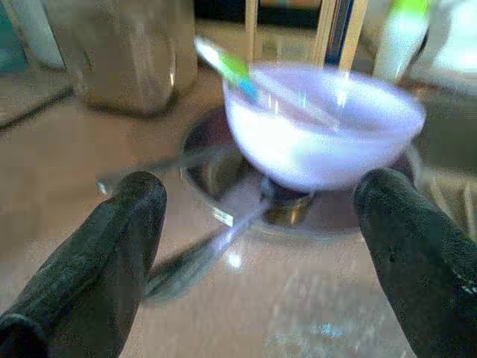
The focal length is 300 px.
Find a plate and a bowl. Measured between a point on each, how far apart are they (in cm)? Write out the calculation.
Plate: pixel (242, 198), depth ≈ 22.0 cm
Bowl: pixel (320, 134), depth ≈ 16.5 cm
Gap in the image plane ≈ 5.7 cm
Depth gap = 22.0 − 16.5 = 5.5 cm
Total distance = √(gap in the image plane² + depth gap²) = √(5.7² + 5.5²) = 7.9 cm
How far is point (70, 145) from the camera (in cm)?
27.2
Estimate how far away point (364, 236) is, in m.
0.093
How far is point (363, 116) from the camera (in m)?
0.245
